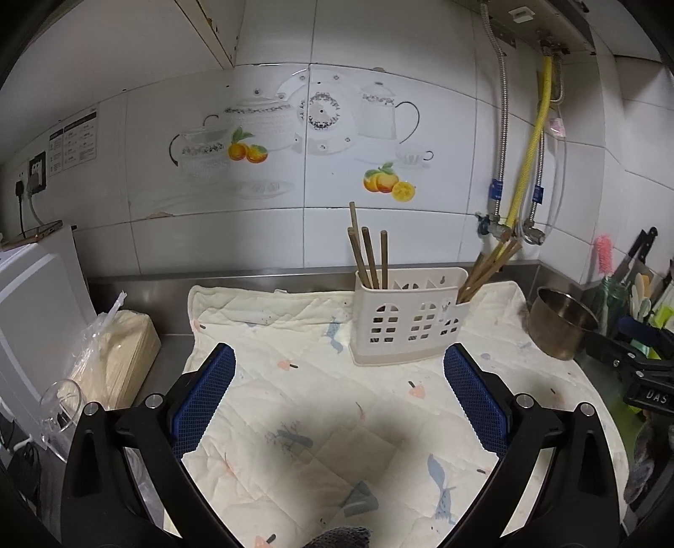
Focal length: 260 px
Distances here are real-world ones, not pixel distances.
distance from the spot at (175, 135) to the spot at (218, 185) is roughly 12.1 centimetres
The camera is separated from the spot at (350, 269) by 47.0 centimetres.
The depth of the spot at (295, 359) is 40.1 centimetres.
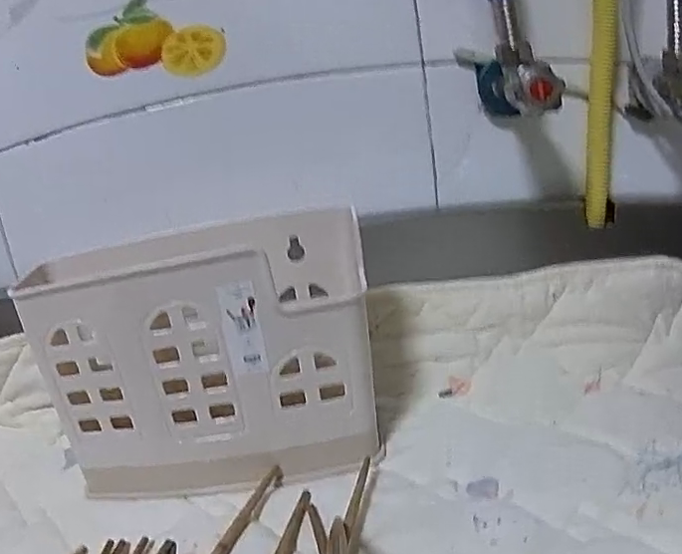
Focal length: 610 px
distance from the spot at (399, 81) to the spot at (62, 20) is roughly 24.7 centimetres
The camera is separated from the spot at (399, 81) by 42.5 centimetres.
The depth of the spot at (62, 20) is 39.0 centimetres.
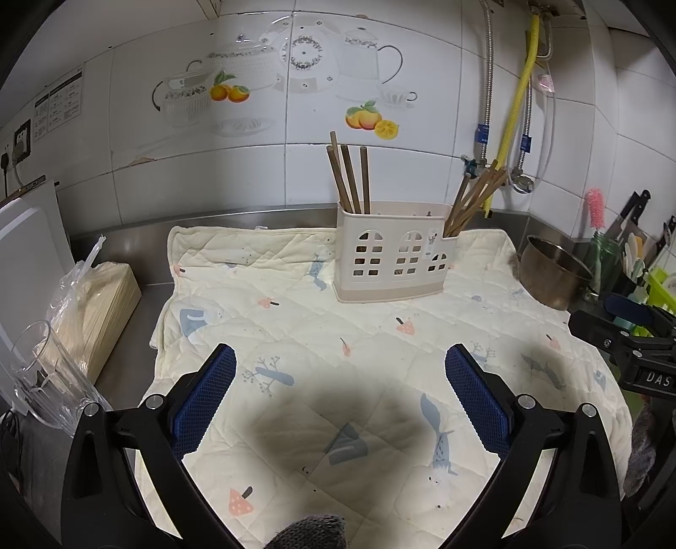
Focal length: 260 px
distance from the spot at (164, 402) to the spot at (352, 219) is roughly 29.7 centimetres
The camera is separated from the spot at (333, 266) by 45.7 centimetres.
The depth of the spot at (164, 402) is 6.3 centimetres.
